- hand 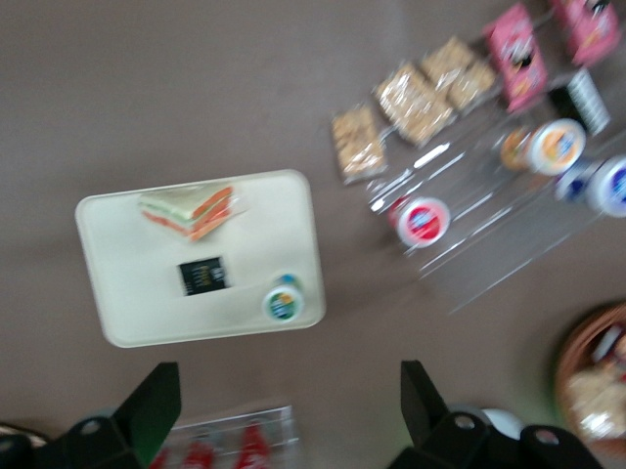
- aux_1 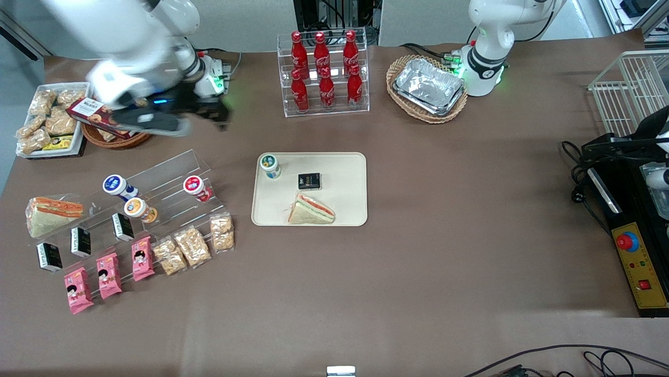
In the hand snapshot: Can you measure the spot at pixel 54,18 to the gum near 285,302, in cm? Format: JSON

{"answer_cm": 54.9}

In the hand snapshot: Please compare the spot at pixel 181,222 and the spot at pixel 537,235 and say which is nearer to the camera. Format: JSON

{"answer": "spot at pixel 181,222"}

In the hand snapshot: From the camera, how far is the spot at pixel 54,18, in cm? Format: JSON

{"answer_cm": 56.0}

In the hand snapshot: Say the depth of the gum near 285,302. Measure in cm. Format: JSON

{"answer_cm": 55.6}

